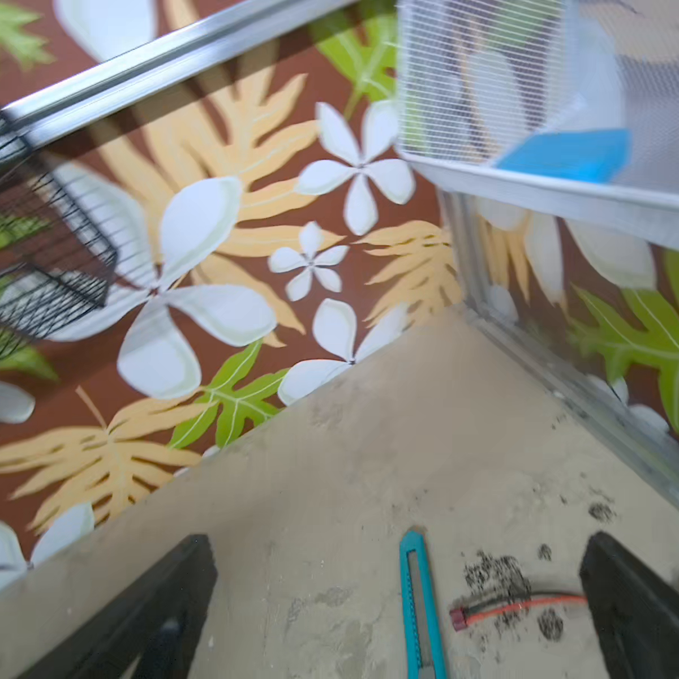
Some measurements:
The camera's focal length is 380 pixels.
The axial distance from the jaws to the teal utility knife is 0.14 meters.
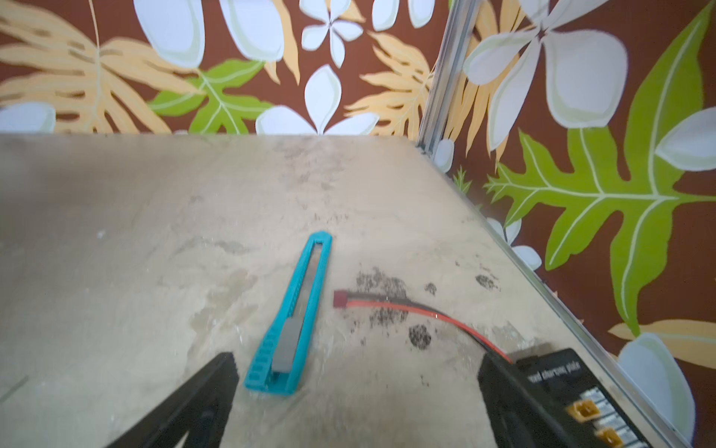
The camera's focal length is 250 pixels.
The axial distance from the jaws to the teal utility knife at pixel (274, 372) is 0.04 meters.
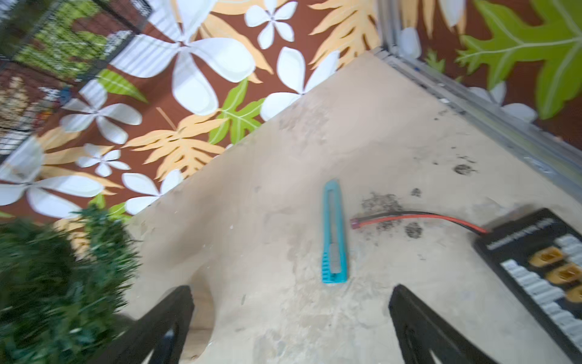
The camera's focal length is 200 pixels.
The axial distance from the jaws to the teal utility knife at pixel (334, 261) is 0.13 meters.
